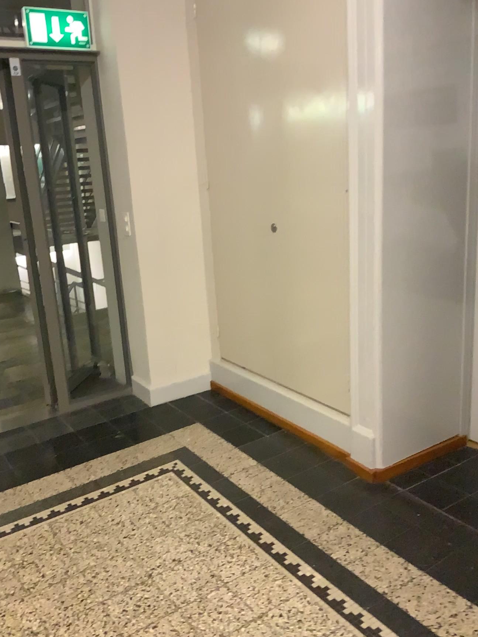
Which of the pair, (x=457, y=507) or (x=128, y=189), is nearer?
(x=457, y=507)

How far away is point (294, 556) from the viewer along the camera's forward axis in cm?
228

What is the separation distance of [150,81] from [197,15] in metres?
0.46

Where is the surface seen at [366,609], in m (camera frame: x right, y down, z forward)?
(0.43, 0.97, 2.01)

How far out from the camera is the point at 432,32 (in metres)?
2.41

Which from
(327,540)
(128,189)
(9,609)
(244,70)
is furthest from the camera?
(128,189)

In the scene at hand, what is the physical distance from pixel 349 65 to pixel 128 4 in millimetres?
1466

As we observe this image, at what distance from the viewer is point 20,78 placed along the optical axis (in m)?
3.49

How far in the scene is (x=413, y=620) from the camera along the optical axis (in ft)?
6.39

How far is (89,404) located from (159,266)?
1.01 meters

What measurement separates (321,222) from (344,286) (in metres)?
0.32

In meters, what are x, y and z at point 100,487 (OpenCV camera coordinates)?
(-0.66, 0.81, 2.83)

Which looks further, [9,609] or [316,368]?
[316,368]

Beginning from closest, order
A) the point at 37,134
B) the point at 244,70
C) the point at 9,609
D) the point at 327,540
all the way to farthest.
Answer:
the point at 9,609 < the point at 327,540 < the point at 244,70 < the point at 37,134

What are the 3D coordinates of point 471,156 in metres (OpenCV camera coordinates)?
(1.08, -0.75, 2.71)

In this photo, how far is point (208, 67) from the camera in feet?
10.9

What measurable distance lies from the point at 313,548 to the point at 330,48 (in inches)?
81.6

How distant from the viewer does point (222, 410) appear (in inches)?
143

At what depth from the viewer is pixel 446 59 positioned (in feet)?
8.19

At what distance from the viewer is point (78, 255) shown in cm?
420

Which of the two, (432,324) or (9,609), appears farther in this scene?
(432,324)

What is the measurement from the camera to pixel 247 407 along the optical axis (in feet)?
11.9

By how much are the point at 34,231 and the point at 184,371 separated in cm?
128
